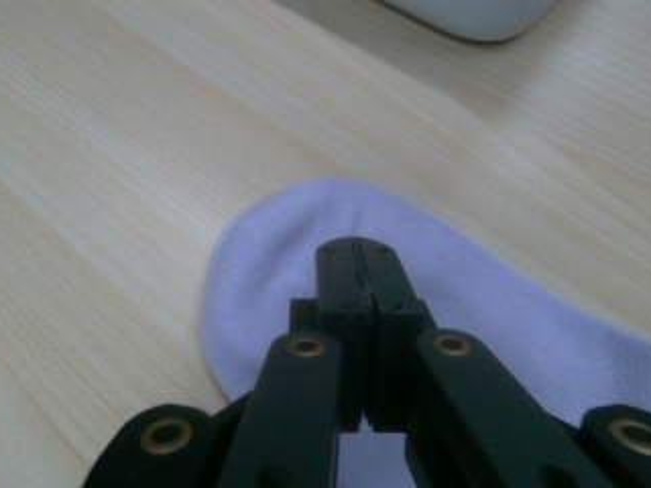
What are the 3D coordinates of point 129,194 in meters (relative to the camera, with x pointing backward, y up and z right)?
(-0.151, 0.017, -0.068)

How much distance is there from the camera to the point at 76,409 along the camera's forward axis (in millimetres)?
119

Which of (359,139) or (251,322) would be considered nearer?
(251,322)

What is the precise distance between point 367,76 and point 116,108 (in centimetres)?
10.1

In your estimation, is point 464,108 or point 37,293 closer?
point 37,293

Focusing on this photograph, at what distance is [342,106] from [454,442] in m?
0.15

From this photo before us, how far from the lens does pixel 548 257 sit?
0.15m

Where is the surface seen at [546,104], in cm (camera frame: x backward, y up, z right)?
(-18.6, 5.8, 9.2)

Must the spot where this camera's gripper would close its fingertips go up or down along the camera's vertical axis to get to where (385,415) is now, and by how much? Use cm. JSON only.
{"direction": "down", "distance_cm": 2.1}

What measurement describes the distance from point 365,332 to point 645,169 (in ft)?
0.54

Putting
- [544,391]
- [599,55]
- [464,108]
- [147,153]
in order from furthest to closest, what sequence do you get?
1. [599,55]
2. [464,108]
3. [147,153]
4. [544,391]

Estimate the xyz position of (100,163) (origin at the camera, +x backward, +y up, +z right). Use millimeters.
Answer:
(-155, 29, -81)

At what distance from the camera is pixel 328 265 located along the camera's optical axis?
0.09 m

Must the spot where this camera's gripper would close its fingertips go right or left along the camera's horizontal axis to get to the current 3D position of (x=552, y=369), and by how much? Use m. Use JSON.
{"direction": "right", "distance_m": 0.063}

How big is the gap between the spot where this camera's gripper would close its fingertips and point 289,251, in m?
0.04

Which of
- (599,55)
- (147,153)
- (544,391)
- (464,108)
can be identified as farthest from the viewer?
(599,55)

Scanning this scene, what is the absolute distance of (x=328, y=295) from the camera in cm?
7.5

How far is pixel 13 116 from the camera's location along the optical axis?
6.35 inches

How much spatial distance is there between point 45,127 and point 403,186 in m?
0.14

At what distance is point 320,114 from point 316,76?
21 mm

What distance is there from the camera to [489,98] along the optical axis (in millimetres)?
185

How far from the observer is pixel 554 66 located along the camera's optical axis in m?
0.20

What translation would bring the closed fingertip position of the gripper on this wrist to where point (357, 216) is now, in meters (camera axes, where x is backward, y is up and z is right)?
(-0.040, 0.016, 0.006)

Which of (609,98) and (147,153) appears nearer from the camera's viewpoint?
(147,153)

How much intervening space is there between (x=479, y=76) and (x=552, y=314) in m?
0.10

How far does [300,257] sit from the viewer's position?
14.4cm

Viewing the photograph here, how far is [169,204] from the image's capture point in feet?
0.49
